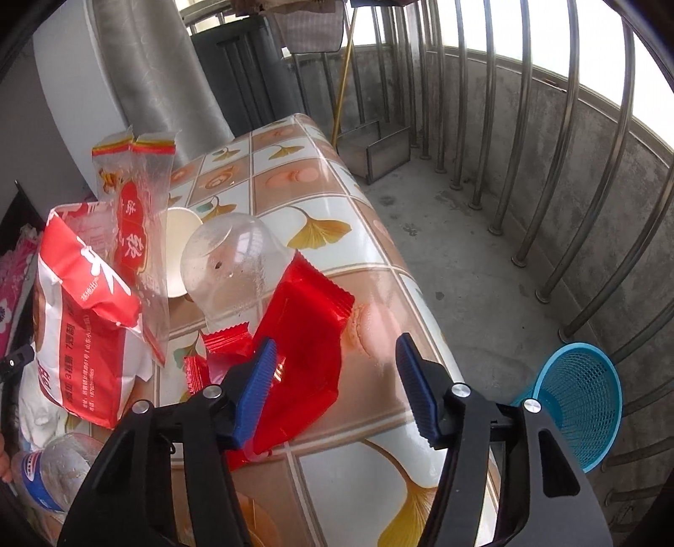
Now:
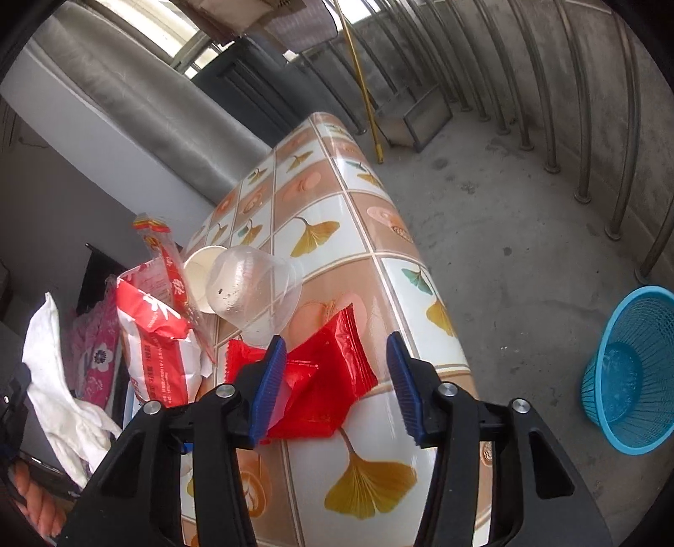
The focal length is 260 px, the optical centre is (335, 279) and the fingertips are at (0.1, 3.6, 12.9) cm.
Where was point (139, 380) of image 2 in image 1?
[52, 372]
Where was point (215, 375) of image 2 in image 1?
[156, 378]
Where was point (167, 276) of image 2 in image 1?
[117, 229]
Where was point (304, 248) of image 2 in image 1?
[308, 241]
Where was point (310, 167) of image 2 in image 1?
[302, 161]
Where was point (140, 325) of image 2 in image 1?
[69, 293]
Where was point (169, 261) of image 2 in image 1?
[131, 208]
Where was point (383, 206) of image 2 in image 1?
[381, 223]
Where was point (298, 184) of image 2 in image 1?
[288, 174]
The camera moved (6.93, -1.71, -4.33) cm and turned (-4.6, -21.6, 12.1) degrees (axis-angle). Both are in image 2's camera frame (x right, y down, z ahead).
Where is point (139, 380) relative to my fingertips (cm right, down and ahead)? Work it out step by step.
Match in image 1: (52, 372)
Lens distortion: too large to triangulate
Depth ≈ 19.4 cm
Right of the camera ≈ -20.1 cm
Down from the camera ≈ 10.4 cm
From the fingertips = (right, down, depth) − fingertips = (-20.1, 10.4, 19.4) − (0.1, 3.6, 12.9) = (-20.2, 6.8, 6.5) cm
Between the fingers? no
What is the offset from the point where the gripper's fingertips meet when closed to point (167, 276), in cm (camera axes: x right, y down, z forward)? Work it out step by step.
Match in image 1: (117, 229)
Lens distortion: too large to triangulate
Depth ≈ 20.7 cm
Right of the camera ≈ -15.8 cm
Down from the camera ≈ -0.3 cm
From the fingertips = (right, down, depth) − fingertips = (-15.8, -0.3, 20.7) − (0.1, 3.6, 12.9) = (-15.9, -3.9, 7.8) cm
Between the fingers? no
